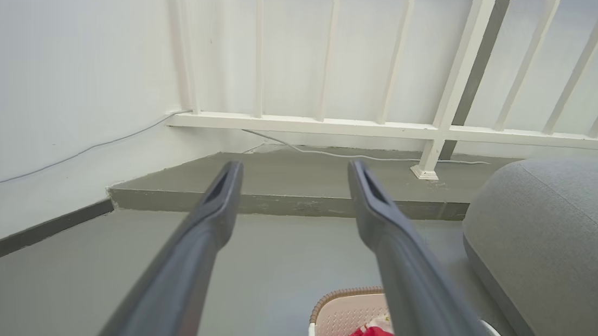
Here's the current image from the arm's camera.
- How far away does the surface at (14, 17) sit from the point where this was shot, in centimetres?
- 43.5 cm
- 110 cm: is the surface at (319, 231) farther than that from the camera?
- no
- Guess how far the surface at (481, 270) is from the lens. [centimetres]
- 62.3 cm
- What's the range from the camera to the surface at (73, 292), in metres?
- 0.546 m
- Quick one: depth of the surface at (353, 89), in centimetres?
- 101.0 cm
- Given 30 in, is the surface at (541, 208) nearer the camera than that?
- yes
